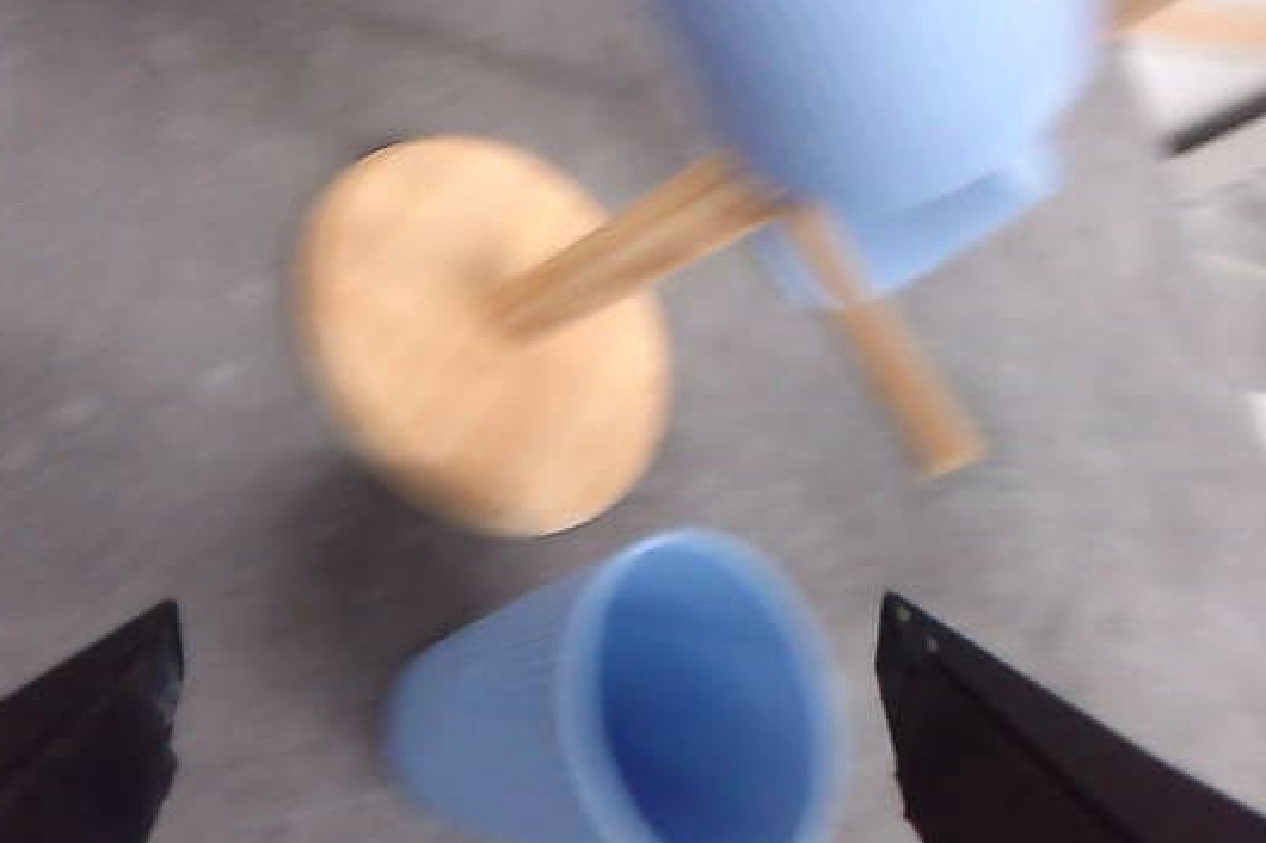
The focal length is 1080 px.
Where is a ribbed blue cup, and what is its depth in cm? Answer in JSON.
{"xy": [514, 720], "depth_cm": 25.4}
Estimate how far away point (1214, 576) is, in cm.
68.0
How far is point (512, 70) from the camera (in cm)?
45.6
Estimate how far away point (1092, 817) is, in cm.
8.4
